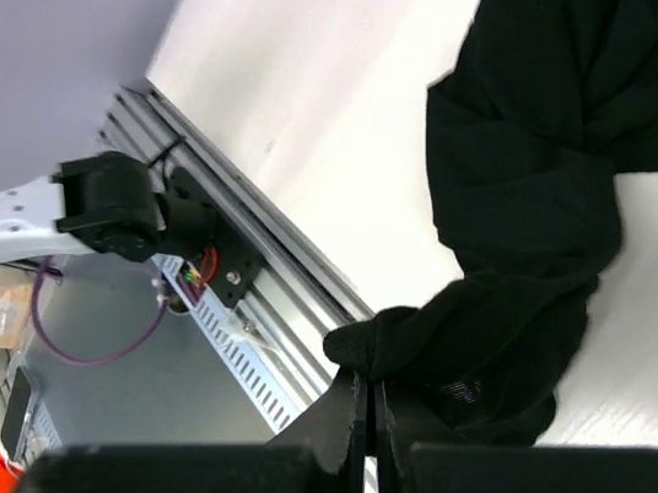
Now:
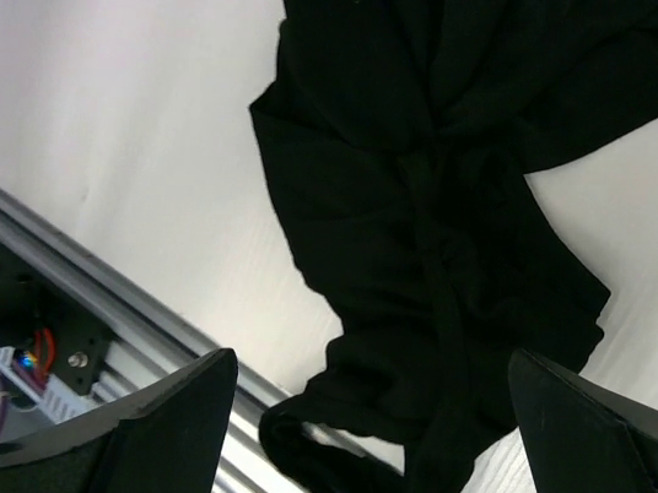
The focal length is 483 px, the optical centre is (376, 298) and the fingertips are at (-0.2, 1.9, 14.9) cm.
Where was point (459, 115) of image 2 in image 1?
[606, 112]
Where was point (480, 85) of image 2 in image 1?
[631, 89]
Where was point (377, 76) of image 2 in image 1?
[544, 72]
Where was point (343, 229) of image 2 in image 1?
[484, 195]
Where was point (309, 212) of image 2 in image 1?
[459, 180]
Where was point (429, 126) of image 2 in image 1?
[578, 119]
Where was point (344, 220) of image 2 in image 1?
[487, 187]
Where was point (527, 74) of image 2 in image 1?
out of view
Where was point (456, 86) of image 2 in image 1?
[609, 88]
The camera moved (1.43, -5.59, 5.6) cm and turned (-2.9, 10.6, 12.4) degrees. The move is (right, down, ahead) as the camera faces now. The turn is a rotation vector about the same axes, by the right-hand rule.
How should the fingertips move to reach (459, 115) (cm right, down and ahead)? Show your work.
Same point in image 1: (606, 112)
Lens distortion: small
Without the rotation = (606, 112) rotated by (2.9, -10.6, -12.4) degrees = (464, 61)
Disparity in y = 61 - 115 = -54 px
Pixels from centre = 61 - 298 = -237 px
Depth = (focal length * move down - pixels from centre * move ahead) / disparity = (483 * (-5.59) - (-237) * 5.6) / (-54) = (-2699.97 - (-1327.2)) / (-54) = -1372.77 / (-54) = 25.4 cm
Right of the camera = (x - centre x) * depth / focal length = (459 - 376) * 25.4 / 483 = 4.4 cm
Down from the camera = (y - centre y) * depth / focal length = (115 - 298) * 25.4 / 483 = -9.6 cm
Offset = (right, down, depth) - fingertips = (4.4, -9.6, 25.4) - (-0.2, 1.9, 14.9) = (4.6, -11.5, 10.5) cm
Between the fingers? no
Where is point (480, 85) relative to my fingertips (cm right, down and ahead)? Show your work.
Same point in image 1: (631, 89)
Lens distortion: small
Without the rotation = (631, 89) rotated by (2.9, -10.6, -12.4) degrees = (482, 36)
Disparity in y = 36 - 85 = -49 px
Pixels from centre = 36 - 298 = -262 px
Depth = (focal length * move down - pixels from centre * move ahead) / disparity = (483 * (-5.59) - (-262) * 5.6) / (-49) = (-2699.97 - (-1467.2)) / (-49) = -1232.77 / (-49) = 25.2 cm
Right of the camera = (x - centre x) * depth / focal length = (480 - 376) * 25.2 / 483 = 5.4 cm
Down from the camera = (y - centre y) * depth / focal length = (85 - 298) * 25.2 / 483 = -11.1 cm
Offset = (right, down, depth) - fingertips = (5.4, -11.1, 25.2) - (-0.2, 1.9, 14.9) = (5.6, -13.0, 10.3) cm
Between the fingers? no
